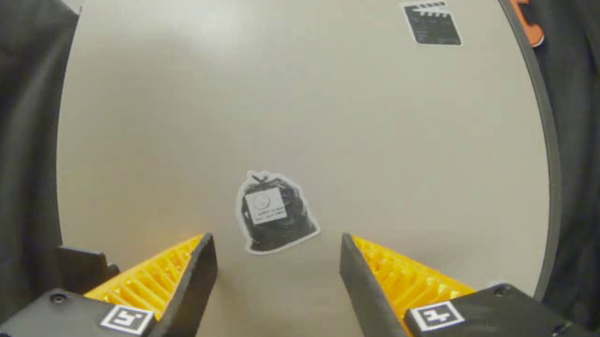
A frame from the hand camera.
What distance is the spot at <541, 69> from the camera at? About 58.0 cm
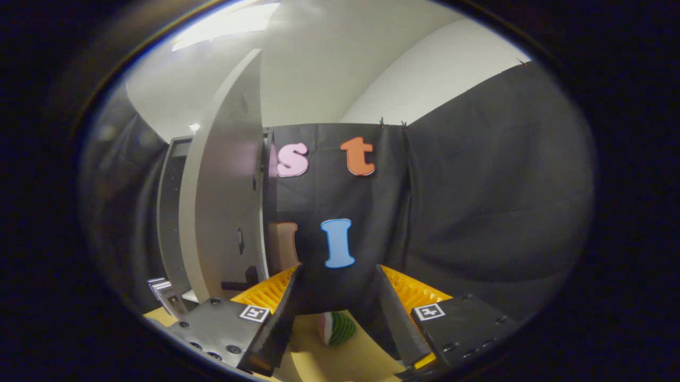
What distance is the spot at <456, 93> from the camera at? About 61.7 cm
